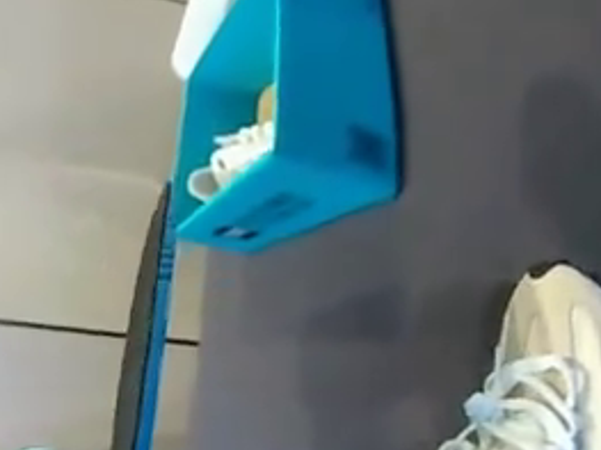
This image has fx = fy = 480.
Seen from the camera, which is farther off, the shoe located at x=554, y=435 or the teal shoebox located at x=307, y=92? the teal shoebox
